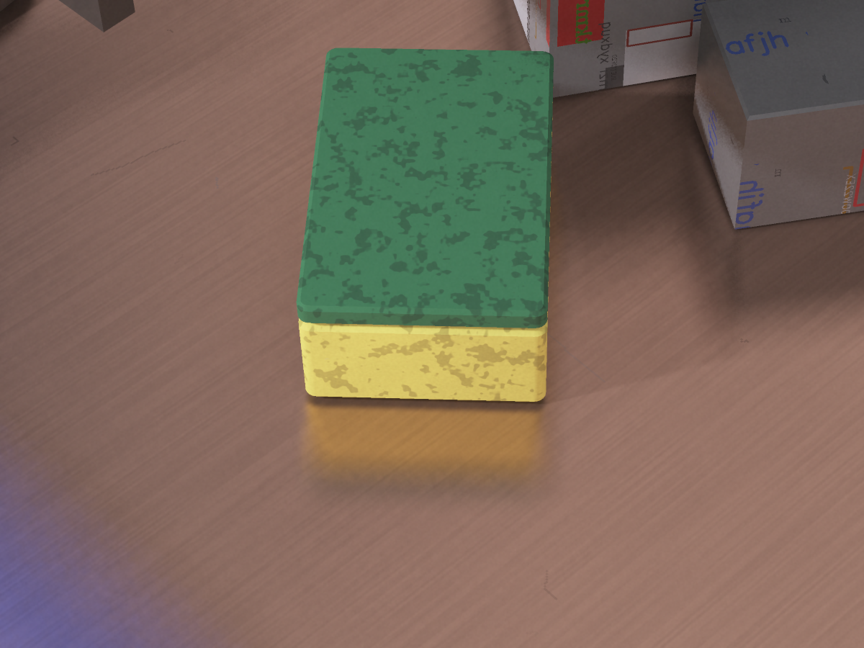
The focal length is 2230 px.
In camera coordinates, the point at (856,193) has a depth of 561 mm.
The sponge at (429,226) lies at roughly 522 mm from the camera.
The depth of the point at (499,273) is 512 mm.
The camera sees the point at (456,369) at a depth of 520 mm.
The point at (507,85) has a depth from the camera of 552 mm.
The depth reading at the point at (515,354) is 515 mm.
